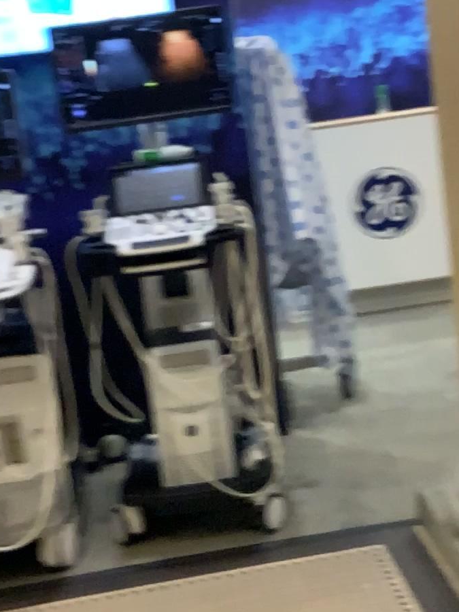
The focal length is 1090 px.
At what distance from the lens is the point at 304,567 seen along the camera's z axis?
3.28 meters

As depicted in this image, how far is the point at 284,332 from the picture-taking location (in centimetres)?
452

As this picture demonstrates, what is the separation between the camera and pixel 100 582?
10.9ft

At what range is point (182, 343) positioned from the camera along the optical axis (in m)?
3.67

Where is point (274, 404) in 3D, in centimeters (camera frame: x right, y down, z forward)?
(18, 39, 441)

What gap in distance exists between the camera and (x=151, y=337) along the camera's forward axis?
360 cm

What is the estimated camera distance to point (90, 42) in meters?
3.49

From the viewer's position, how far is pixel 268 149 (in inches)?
167

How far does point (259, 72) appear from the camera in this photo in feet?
13.7

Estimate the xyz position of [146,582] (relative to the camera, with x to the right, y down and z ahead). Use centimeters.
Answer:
(-25, 82, 330)

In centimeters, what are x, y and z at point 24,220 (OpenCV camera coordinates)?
(-65, -27, 349)

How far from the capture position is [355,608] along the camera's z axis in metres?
2.99
